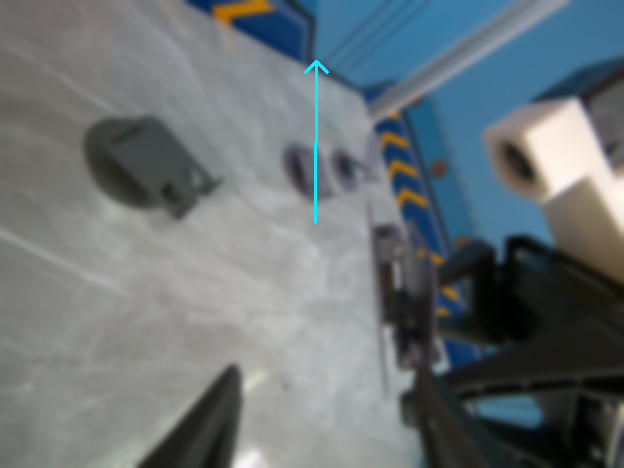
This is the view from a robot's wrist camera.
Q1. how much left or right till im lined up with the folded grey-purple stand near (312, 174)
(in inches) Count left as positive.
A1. 1.0

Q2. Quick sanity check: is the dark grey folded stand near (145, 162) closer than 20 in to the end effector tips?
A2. yes

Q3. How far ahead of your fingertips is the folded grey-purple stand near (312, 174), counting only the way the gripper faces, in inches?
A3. 13.1

